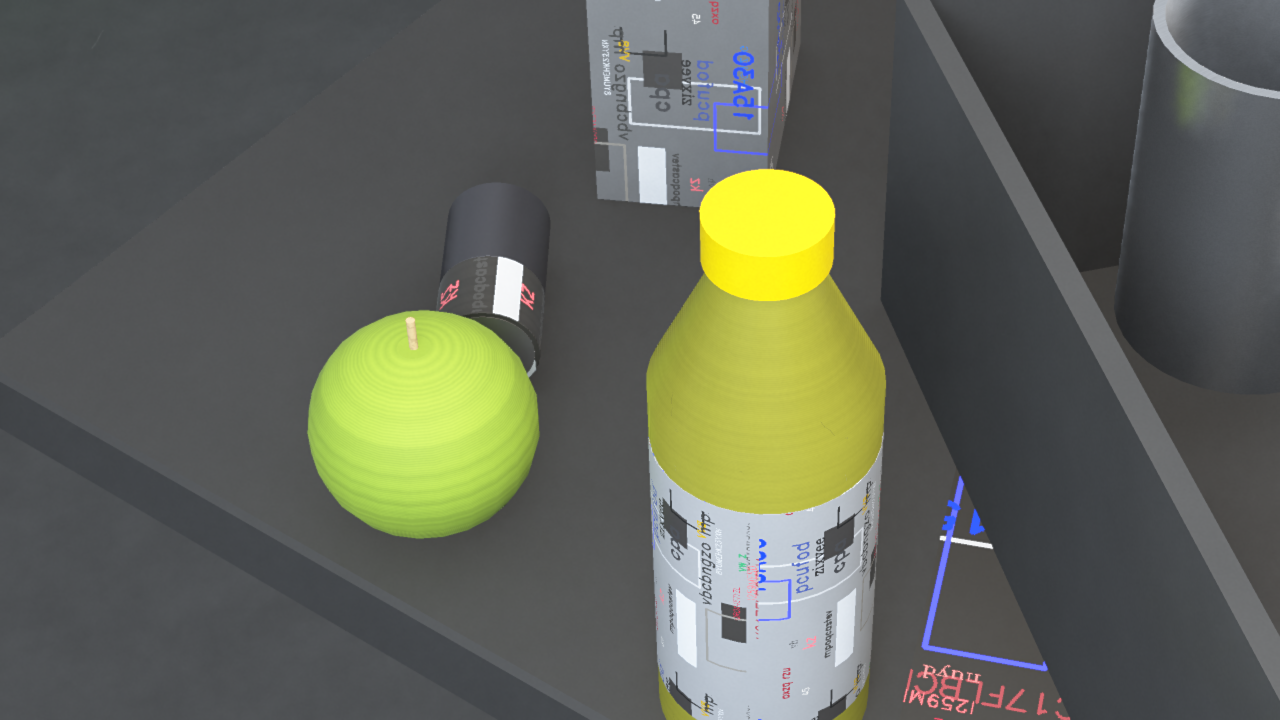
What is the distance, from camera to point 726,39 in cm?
74.1

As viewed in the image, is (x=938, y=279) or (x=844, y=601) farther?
(x=938, y=279)

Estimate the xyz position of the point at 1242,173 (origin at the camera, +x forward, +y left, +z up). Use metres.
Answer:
(0.587, -0.148, 0.046)

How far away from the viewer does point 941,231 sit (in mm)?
672

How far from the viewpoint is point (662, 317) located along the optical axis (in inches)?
29.66

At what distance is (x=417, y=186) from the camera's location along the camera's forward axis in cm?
80.4

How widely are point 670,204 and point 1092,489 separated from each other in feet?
0.810

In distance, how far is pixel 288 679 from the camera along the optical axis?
168.2cm

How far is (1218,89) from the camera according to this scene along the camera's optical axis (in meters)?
0.575

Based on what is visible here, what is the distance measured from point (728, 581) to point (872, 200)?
24.8 centimetres

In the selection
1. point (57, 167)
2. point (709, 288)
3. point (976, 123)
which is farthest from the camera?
point (57, 167)

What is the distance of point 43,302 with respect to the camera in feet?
6.485

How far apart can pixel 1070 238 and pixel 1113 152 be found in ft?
0.112

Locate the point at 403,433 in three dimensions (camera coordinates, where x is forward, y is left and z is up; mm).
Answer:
(648, 64, -20)

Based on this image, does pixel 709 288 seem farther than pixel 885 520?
No

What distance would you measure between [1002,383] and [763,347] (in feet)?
0.417

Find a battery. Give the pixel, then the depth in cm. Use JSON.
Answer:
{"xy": [498, 265], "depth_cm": 72.5}

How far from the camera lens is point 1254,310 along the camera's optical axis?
0.614 metres
